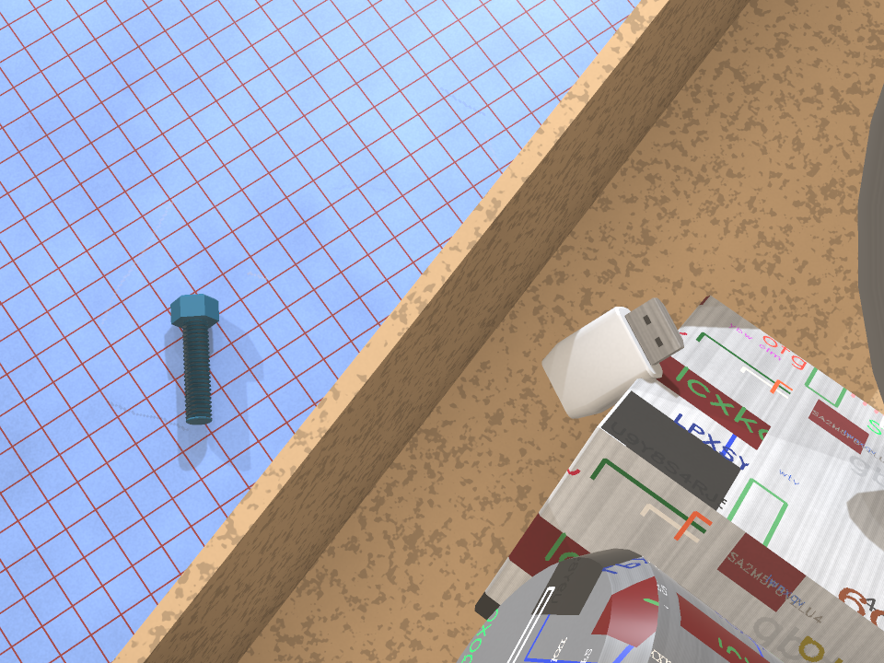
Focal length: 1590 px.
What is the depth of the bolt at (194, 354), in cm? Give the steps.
Actual size: about 3.9 cm
Endpoints: (194, 295), (194, 424)
Size in the image = 424 - 295 = 129 px
Distance from the camera = focal length * actual size / size in the image = 1590 * 3.9 / 129 = 48.1 cm
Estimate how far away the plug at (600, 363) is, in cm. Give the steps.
Actual size: about 3.4 cm
Endpoints: (555, 391), (673, 321)
Size in the image = sqrt((673 - 555)^2 + (391 - 321)^2) = 137 px
Distance from the camera = focal length * actual size / size in the image = 1590 * 3.4 / 137 = 39.5 cm
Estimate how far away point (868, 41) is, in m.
0.52
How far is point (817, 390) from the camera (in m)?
0.42
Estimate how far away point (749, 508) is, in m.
0.36
